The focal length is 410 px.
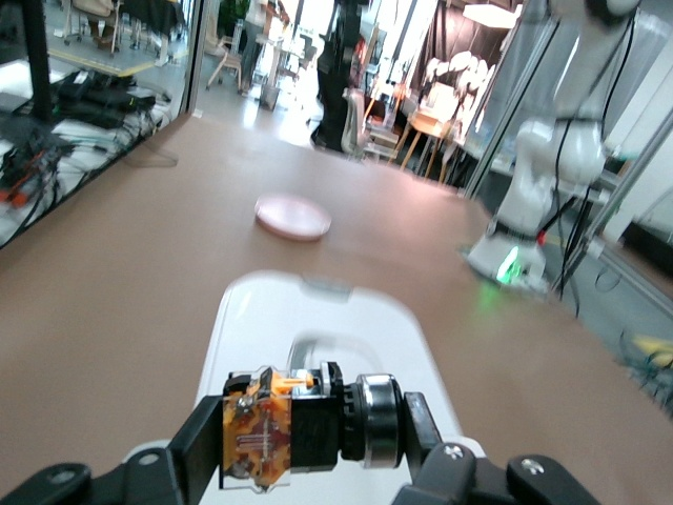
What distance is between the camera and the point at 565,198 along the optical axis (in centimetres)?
101.3

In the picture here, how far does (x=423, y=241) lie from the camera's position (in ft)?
3.798

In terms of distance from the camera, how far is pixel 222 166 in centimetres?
117.2

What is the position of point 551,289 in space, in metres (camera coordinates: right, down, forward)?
(0.607, 0.094, 1.163)

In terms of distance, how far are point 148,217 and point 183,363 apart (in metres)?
0.400

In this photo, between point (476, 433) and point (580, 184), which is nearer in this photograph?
point (476, 433)

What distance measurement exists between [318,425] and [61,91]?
133.6cm

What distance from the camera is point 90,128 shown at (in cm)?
107.0

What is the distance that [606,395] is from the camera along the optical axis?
77.7cm

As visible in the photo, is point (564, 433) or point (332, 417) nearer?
point (332, 417)

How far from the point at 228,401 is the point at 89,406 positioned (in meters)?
0.402

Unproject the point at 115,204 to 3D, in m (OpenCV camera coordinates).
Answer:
(-0.455, -0.106, 0.820)

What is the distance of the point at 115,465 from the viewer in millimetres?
402

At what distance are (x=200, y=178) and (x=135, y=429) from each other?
74.5 centimetres

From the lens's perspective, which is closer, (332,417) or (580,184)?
(332,417)

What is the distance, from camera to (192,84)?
1.438m

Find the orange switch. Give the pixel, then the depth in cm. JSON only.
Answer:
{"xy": [280, 429], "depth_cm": 14.1}

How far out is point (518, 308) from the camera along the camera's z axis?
98.0cm
